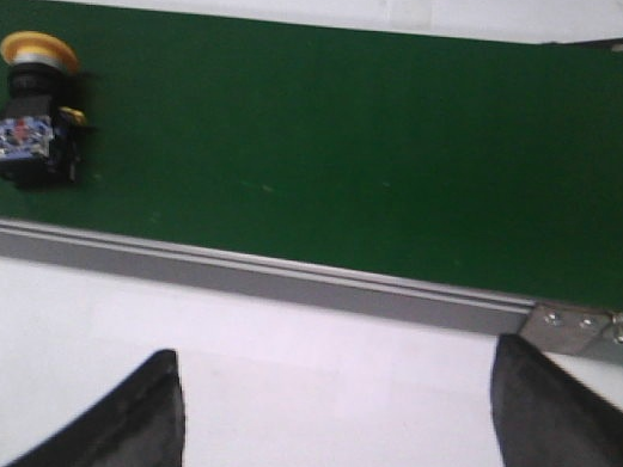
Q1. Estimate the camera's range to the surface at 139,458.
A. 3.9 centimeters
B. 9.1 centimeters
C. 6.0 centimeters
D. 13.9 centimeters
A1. B. 9.1 centimeters

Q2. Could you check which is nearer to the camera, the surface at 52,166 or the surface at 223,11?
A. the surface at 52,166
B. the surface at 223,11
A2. A. the surface at 52,166

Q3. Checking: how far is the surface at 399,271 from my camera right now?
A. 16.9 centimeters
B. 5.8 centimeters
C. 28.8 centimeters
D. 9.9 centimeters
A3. C. 28.8 centimeters

